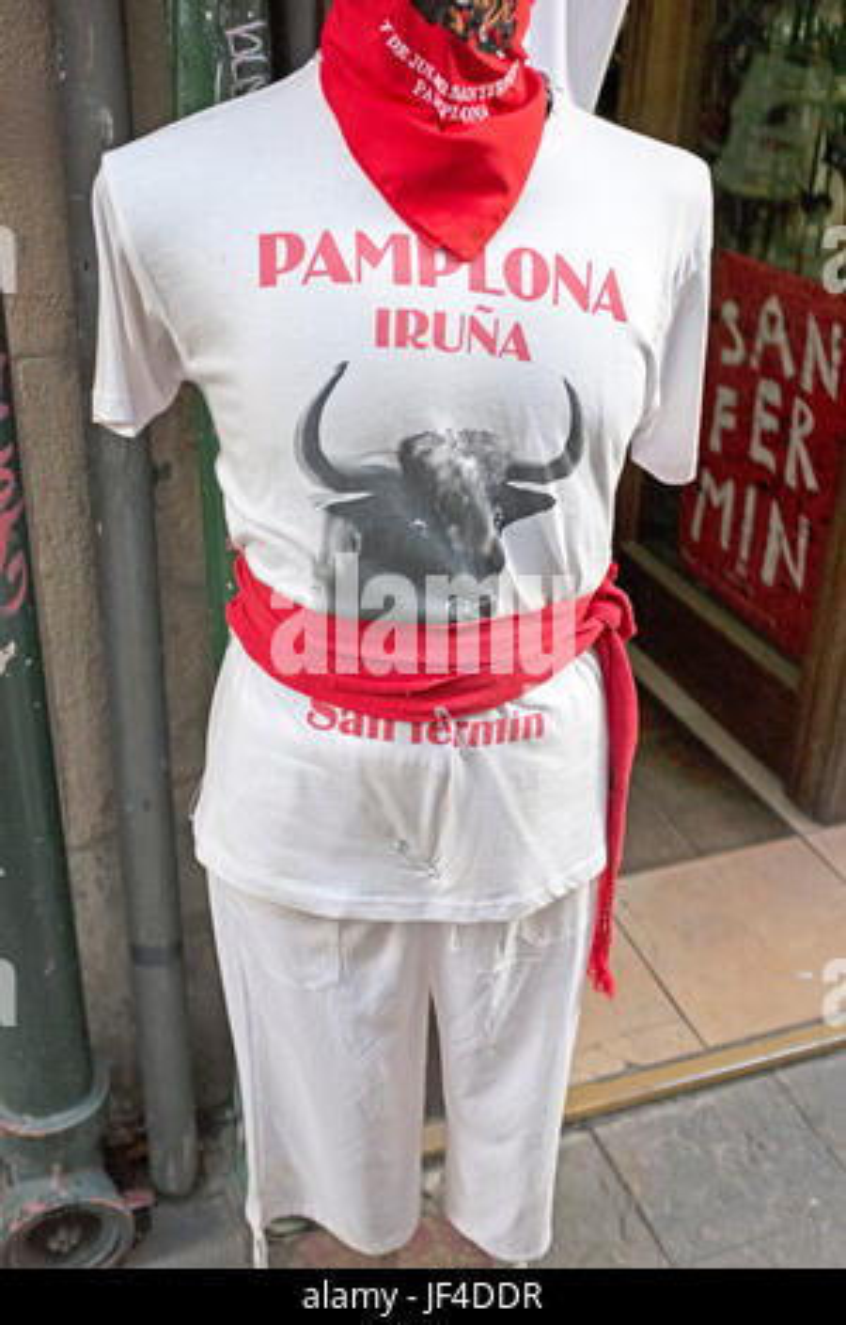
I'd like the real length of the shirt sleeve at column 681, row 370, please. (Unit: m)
Approx. 0.21 m.
